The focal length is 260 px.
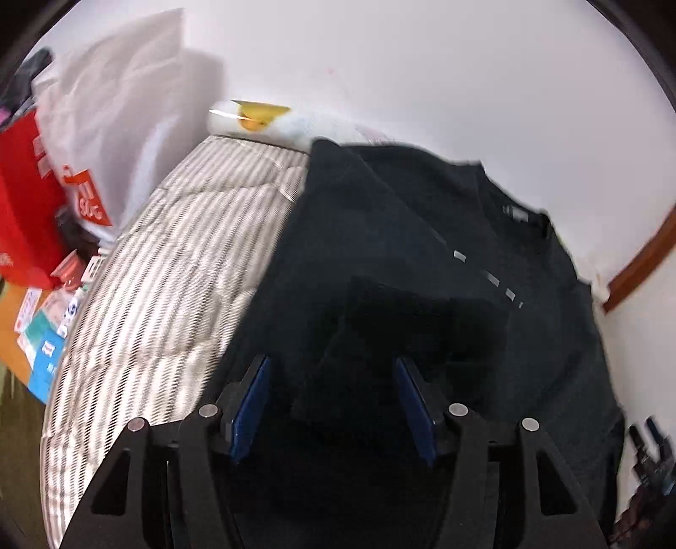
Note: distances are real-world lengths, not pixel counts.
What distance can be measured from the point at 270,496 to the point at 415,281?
5.94 inches

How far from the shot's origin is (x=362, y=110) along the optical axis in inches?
10.09

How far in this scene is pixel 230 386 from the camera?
87 mm

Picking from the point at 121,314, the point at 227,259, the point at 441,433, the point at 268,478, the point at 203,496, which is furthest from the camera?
the point at 227,259

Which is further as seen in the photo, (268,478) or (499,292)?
(499,292)

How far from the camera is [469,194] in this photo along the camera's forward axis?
10.05 inches

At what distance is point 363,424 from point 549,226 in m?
0.41

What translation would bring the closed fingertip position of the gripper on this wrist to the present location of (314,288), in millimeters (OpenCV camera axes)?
(-10, -37, 8)

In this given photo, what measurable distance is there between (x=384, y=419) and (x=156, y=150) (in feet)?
1.08

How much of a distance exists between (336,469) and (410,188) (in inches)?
9.26

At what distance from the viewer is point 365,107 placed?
0.25 meters

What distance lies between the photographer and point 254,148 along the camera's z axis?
0.788 ft

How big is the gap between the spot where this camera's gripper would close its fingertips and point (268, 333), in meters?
0.04

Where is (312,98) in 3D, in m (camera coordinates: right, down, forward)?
(-0.026, -0.231, 0.247)

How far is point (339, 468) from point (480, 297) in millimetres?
165

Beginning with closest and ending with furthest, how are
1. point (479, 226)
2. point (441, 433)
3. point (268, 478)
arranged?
point (441, 433), point (268, 478), point (479, 226)

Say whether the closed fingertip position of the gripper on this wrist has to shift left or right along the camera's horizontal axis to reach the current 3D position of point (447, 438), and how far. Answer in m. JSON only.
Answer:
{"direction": "right", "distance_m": 0.034}

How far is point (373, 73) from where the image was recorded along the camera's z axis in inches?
8.60

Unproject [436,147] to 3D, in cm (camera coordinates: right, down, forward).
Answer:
(13.2, -18.7, 28.0)

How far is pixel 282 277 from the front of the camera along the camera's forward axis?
5.49 inches

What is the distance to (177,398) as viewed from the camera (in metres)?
0.11

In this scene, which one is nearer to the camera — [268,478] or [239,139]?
[268,478]

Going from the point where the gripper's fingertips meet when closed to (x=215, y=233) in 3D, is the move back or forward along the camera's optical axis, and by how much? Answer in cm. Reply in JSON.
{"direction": "forward", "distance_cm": 3.8}

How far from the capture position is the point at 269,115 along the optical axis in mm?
227

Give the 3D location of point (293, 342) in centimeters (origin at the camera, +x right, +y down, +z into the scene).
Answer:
(-1.9, 2.4, 12.3)

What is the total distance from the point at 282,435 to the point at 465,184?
0.970 ft
